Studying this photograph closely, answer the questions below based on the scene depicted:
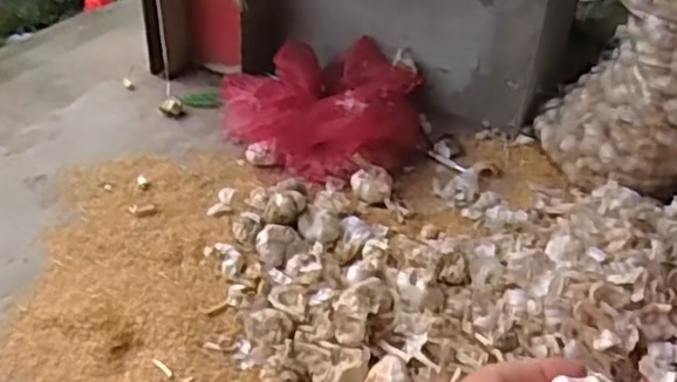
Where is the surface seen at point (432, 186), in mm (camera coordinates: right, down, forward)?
(176, -8, 1341)

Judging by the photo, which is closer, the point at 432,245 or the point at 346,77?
the point at 432,245

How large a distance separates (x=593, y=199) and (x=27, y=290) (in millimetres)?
908

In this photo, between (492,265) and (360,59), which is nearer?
(492,265)

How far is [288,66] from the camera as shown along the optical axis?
1.488m

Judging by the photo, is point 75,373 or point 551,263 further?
point 551,263

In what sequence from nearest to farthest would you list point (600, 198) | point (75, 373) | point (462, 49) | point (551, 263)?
point (75, 373)
point (551, 263)
point (600, 198)
point (462, 49)

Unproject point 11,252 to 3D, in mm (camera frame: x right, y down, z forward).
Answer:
(-521, 98, 1141)

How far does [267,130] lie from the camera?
4.370ft

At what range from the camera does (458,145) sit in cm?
146.2

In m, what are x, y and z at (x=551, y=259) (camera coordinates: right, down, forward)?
(0.320, 0.103, 1.079)

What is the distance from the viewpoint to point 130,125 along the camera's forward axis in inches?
56.41

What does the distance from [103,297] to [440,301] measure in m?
0.494

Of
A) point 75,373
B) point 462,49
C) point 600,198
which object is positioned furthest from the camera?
point 462,49

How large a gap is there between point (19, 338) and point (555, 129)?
99.9 centimetres

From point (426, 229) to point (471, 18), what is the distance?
1.482ft

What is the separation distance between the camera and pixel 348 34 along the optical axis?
154.0 centimetres

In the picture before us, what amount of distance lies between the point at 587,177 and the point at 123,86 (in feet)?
3.198

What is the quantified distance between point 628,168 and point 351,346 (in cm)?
59.2

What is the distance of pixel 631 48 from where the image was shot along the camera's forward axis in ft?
3.714

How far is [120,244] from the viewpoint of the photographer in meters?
1.145

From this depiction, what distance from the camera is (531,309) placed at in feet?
3.343

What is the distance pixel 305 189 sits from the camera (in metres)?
1.229
